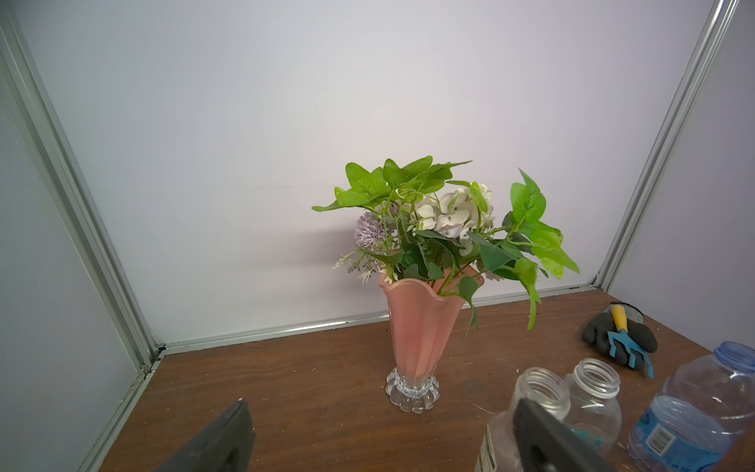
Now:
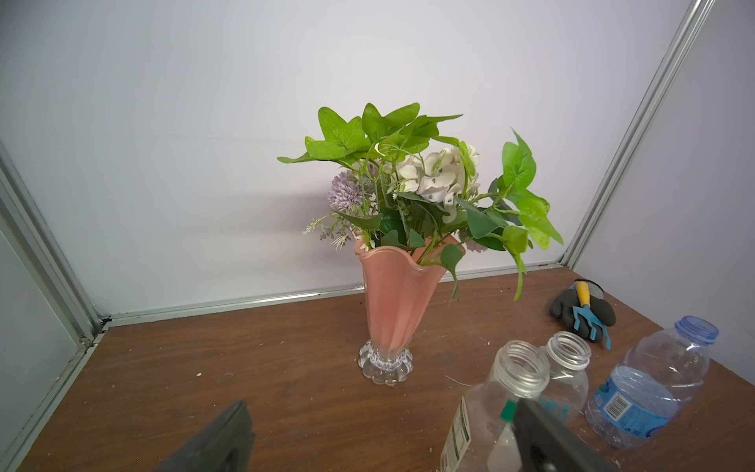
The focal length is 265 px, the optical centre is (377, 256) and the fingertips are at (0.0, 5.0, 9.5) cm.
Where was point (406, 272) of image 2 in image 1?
[428, 302]
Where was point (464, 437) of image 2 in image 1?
[491, 465]
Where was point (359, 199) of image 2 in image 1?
[382, 236]
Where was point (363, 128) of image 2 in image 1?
[384, 177]
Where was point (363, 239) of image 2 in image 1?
[386, 272]
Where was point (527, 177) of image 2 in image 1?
[537, 211]
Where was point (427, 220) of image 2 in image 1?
[445, 253]
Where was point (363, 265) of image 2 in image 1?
[388, 296]
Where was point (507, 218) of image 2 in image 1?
[522, 249]
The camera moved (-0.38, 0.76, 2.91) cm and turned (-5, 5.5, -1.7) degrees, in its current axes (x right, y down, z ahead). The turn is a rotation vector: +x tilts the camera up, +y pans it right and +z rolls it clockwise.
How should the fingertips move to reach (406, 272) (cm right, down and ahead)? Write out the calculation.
Same point in image 1: (428, 302)
Lens distortion: small
Without the rotation = (428, 302) rotated by (5, -5.5, 1.7) degrees = (401, 279)
Disparity in y = 279 − 272 = 7 px, too small to triangulate
Depth ≈ 29.6 cm
Right of the camera = (x − centre x) × depth / focal length = (406 − 377) × 29.6 / 265 = 3.2 cm
Down from the camera = (y − centre y) × depth / focal length = (272 − 256) × 29.6 / 265 = 1.8 cm
Offset = (right, down, depth) − fingertips = (3.2, 1.8, 29.6) − (0.0, 5.0, 9.5) = (3.2, -3.2, 20.1) cm
Between the fingers? no
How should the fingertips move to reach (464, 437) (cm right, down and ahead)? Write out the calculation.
Same point in image 1: (491, 465)
Lens distortion: small
Without the rotation = (491, 465) rotated by (5, -5.5, 1.7) degrees = (451, 426)
Disparity in x = 451 − 464 = -13 px
Pixels from centre = 451 − 377 = 74 px
Depth = (focal length × move right − pixels from centre × move ahead) / disparity = (265 × (-0.38) − 74 × 2.91) / (-13) = (-100.7 − 215.34) / (-13) = -316.04 / (-13) = 24.3 cm
Right of the camera ≈ 8.0 cm
Down from the camera ≈ 15.5 cm
Offset = (right, down, depth) − fingertips = (8.0, 15.5, 24.3) − (0.0, 5.0, 9.5) = (8.0, 10.5, 14.8) cm
Between the fingers? no
